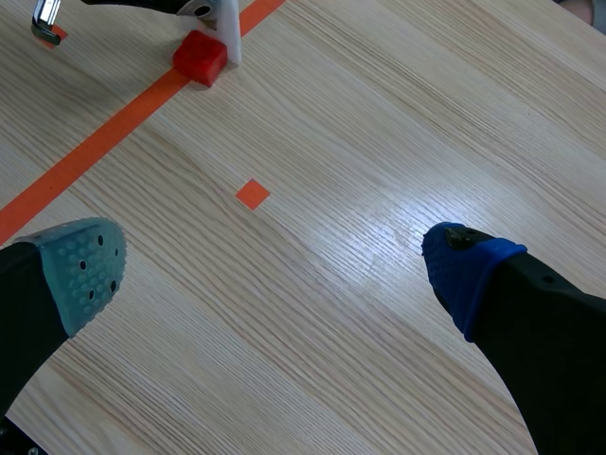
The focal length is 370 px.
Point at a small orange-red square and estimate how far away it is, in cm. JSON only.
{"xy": [253, 193], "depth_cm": 29.6}
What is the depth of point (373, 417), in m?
0.261
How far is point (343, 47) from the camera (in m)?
0.353
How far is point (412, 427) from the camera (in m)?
0.264
